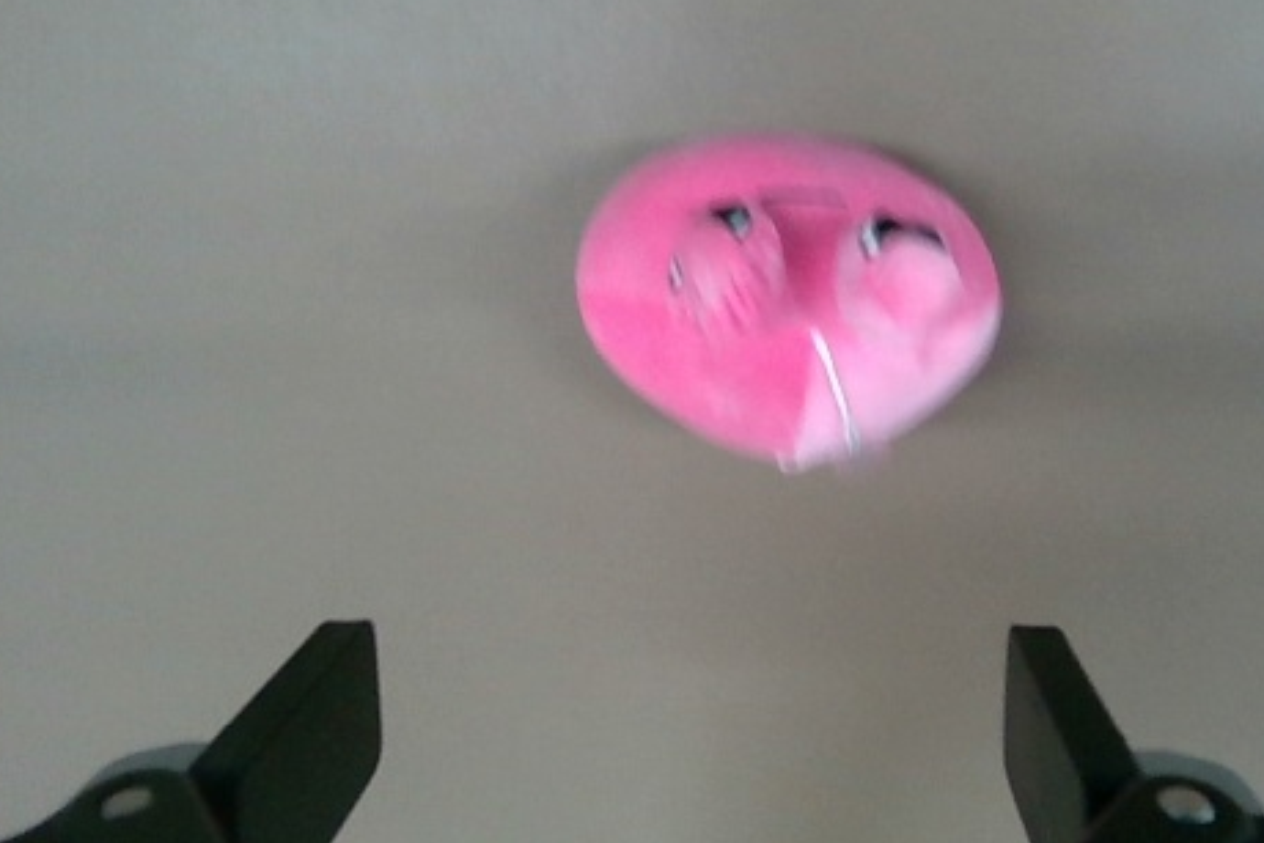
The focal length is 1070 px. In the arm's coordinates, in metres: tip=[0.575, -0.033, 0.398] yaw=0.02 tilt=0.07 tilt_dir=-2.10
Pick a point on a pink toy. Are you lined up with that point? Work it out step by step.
Pink toy: at (784, 289)
Spot straight below the gripper: (757, 345)
Error right in the picture ≈ 0.011 m
Error up in the picture ≈ 0.024 m
Picture right, in the arm's axes = (cos(yaw), sin(yaw)) = (cos(0.02), sin(0.02)) = (1.000, 0.020)
Picture up, in the arm's axes = (-sin(yaw), cos(yaw)) = (-0.020, 1.000)
Move = error right × picture right + error up × picture up = 0.011 × (1.000, 0.020) + 0.024 × (-0.020, 1.000) = (0.011, 0.024) m
Target = tip + move = (0.575, -0.033) + (0.011, 0.024) = (0.586, -0.009) m
Length of the move = √(0.011² + 0.024²) = 0.026 m
Lined up (within 0.02 m)? 0.026 ≥ 0.02, so no
